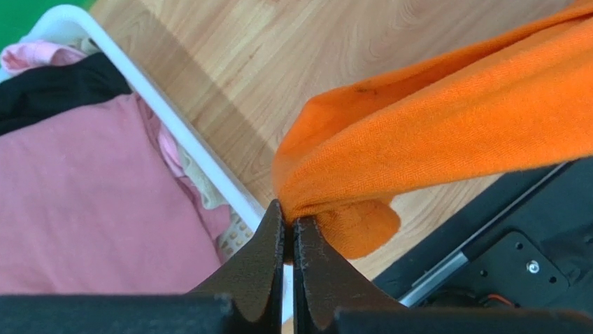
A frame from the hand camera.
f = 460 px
- does the black shirt at (44,95) exceed 30 centimeters in distance from the camera
Return a boolean.
- True
- What is the distance between the camera and the pink shirt at (80,190)? (in centimetres)
- Roughly 40.6 centimeters from the viewpoint.
- Estimate the camera's range to the point at (15,73). (in centimetres)
- 40.3 centimeters or so.
- Which is the more distant of the point at (14,38) and the point at (368,37)?
- The point at (14,38), by depth.
- How long would a straight line from the pink shirt at (80,190) to the black shirt at (44,95) be? (in centimetres)
- 9.3 centimeters
- Please identify which of the point at (155,126) and the point at (10,309) is nearest the camera.
- The point at (10,309) is closer.
- Straight-line distance, the point at (155,126) to the point at (104,224)? (in centimetres)
- Straight line: 11.3 centimeters.
